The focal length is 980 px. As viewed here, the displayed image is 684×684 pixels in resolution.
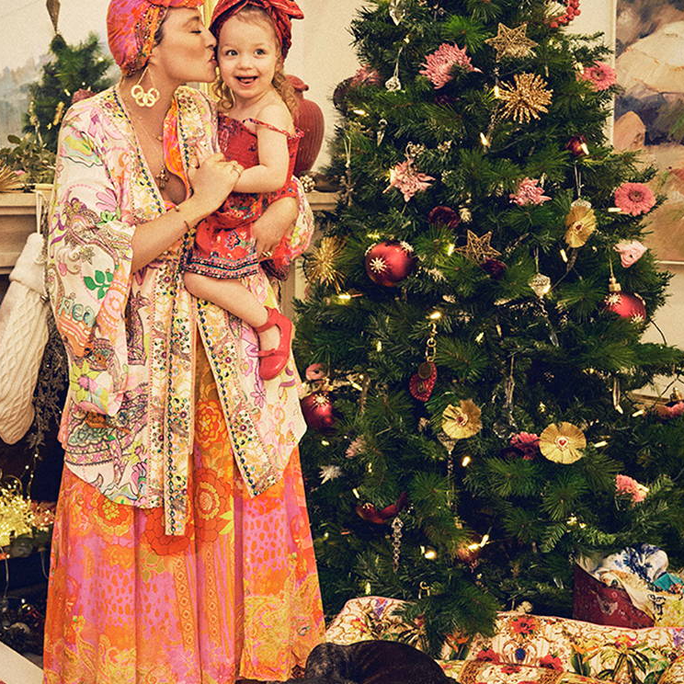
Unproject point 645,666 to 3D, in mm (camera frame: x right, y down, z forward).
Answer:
(691, 740, 2235)

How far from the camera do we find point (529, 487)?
2469mm

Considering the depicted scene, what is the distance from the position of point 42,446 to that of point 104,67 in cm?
118

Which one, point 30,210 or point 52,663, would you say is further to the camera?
point 30,210

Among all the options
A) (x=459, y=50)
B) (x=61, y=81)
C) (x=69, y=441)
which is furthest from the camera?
(x=61, y=81)

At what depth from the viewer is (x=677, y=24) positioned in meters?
3.25

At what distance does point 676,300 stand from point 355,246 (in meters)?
1.38

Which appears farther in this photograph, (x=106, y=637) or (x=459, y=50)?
(x=459, y=50)

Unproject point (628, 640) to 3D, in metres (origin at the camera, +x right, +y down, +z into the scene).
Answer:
(0.67, 0.70, 2.30)

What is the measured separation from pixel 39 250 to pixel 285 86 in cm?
74

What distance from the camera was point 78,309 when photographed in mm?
1907

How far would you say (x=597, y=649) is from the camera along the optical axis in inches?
89.9

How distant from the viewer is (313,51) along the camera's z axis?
4.24 m

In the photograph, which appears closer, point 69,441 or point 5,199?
point 69,441

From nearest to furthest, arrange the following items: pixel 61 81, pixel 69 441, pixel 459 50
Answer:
1. pixel 69 441
2. pixel 459 50
3. pixel 61 81

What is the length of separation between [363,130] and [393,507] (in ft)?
3.27

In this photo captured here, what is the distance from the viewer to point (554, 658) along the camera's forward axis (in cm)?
230

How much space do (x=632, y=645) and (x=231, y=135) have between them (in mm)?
1478

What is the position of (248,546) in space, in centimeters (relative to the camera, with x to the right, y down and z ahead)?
(-21, 46, 217)

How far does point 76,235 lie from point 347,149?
3.16ft

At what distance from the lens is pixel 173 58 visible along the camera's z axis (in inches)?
78.2

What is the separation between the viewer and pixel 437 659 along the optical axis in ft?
7.91

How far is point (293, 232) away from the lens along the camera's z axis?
2.26m
